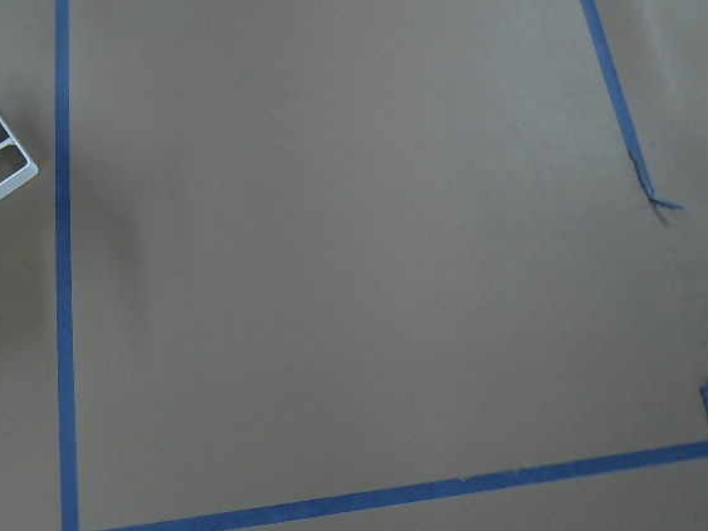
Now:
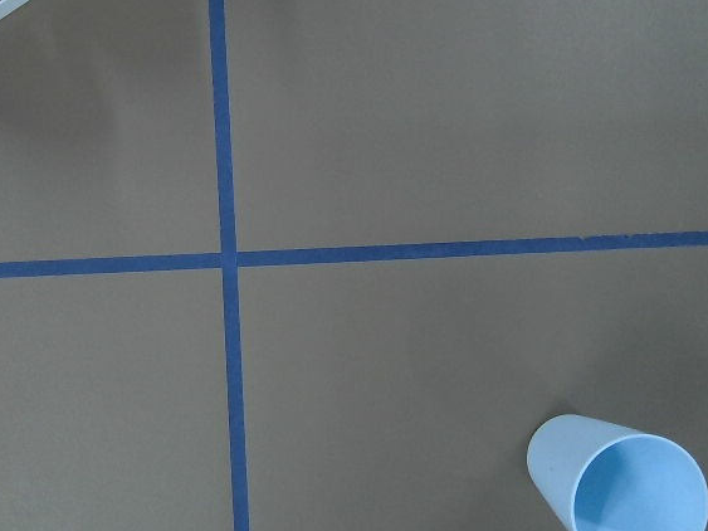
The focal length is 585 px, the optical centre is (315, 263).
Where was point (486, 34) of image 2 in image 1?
[334, 274]
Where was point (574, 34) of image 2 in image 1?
[423, 265]
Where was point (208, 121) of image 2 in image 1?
[51, 389]
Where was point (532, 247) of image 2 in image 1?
[409, 495]
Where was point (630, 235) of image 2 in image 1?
[516, 471]
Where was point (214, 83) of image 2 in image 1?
[59, 350]
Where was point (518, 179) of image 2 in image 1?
[384, 419]
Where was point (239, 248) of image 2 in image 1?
[82, 529]
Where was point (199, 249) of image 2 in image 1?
out of view
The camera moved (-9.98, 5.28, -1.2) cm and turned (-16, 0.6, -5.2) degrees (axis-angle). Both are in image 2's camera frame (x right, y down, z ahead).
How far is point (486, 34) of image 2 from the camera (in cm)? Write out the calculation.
In image 1: (334, 274)
Lens distortion: small
Corrected for the turn = (334, 274) rotated by (16, -0.6, 5.2) degrees = (335, 109)
Shift in x = 335 − 486 = -151 px
Pixels from centre = 335 − 315 = 20 px
Depth = (focal length × move right − pixels from centre × move ahead) / shift = (585 × (-9.98) − 20 × (-1.2)) / (-151) = (-5838.3 − (-24)) / (-151) = -5814.3 / (-151) = 38.5 cm
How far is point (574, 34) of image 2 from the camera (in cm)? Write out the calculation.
In image 1: (423, 265)
Lens distortion: small
Corrected for the turn = (423, 265) rotated by (16, -0.6, 5.2) degrees = (427, 108)
Shift in x = 427 − 574 = -147 px
Pixels from centre = 427 − 315 = 112 px
Depth = (focal length × move right − pixels from centre × move ahead) / shift = (585 × (-9.98) − 112 × (-1.2)) / (-147) = (-5838.3 − (-134.4)) / (-147) = -5703.9 / (-147) = 38.8 cm
